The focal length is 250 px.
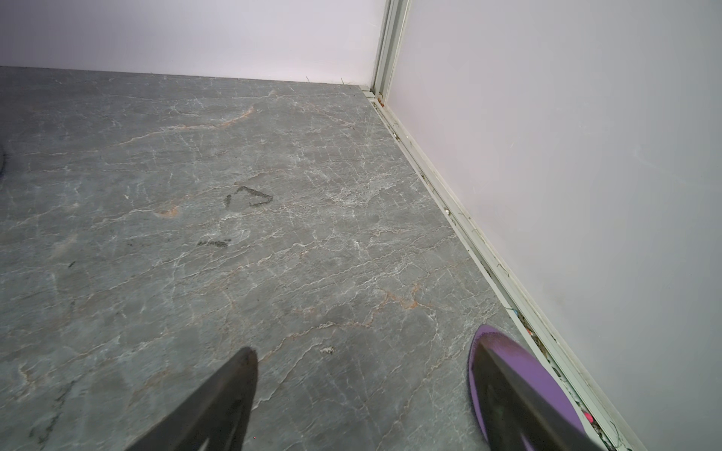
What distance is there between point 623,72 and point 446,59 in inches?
9.55

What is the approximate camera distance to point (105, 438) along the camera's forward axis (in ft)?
0.495

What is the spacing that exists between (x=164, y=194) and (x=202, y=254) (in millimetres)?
91

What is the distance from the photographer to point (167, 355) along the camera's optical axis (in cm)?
18.2

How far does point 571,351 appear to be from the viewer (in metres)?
0.293

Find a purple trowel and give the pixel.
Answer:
[539,386]

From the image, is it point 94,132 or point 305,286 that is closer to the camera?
point 305,286

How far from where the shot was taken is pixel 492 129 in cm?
35.4

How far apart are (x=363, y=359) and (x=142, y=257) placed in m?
0.209

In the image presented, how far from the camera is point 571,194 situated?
27.6 cm

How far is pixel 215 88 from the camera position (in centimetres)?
42.4

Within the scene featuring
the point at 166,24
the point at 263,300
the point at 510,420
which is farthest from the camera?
the point at 166,24

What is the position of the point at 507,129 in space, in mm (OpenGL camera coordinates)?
(188, 108, -333)

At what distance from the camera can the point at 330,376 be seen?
193 millimetres

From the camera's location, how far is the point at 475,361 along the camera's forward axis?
92 mm

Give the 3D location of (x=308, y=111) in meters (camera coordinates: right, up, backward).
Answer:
(-0.097, 0.169, -0.435)

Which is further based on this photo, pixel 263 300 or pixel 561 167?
pixel 561 167

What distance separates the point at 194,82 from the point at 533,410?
55.0 centimetres
